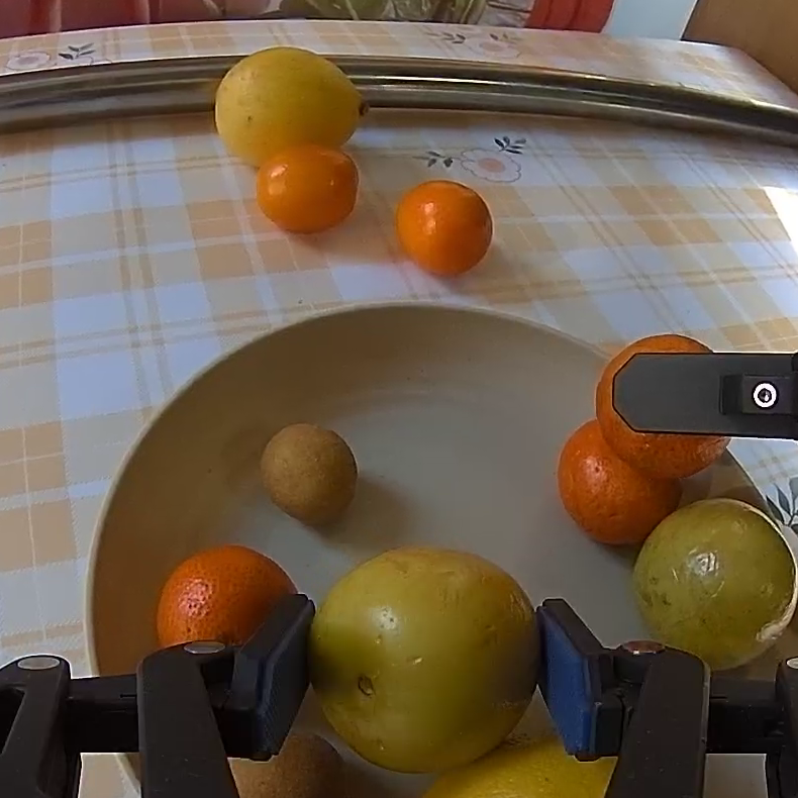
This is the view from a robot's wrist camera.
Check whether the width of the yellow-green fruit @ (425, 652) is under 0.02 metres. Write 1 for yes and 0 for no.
0

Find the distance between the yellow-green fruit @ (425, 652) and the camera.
About 0.120 metres.

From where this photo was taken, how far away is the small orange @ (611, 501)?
About 0.208 metres.

